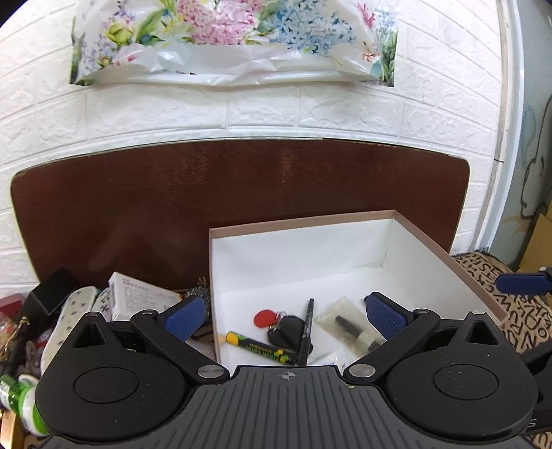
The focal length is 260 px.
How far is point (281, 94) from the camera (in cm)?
32.4
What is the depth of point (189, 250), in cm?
35.8
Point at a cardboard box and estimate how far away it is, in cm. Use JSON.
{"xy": [275, 265], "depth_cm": 39.8}
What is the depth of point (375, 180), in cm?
38.9
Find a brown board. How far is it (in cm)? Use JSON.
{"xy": [137, 212], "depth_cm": 31.1}
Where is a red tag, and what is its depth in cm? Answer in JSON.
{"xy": [265, 318], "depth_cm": 35.3}
